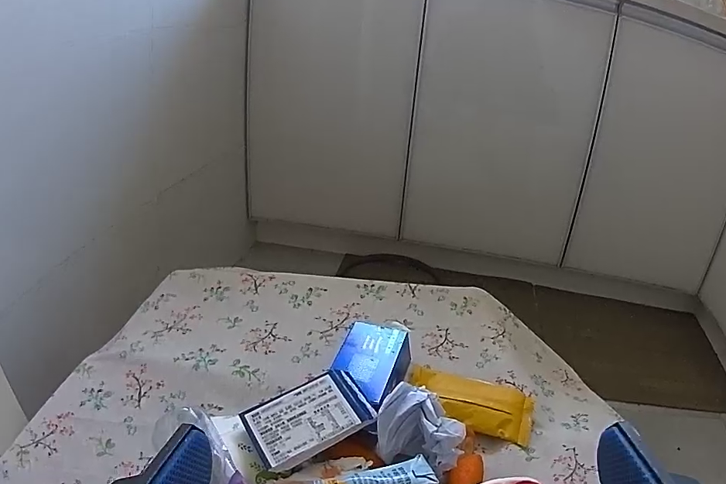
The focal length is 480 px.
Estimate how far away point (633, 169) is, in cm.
96.4
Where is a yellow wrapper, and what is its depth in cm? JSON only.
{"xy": [491, 408], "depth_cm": 44.4}
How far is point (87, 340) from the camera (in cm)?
62.6
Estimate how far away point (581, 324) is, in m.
1.07
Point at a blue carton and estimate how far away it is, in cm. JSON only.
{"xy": [374, 355], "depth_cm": 45.3}
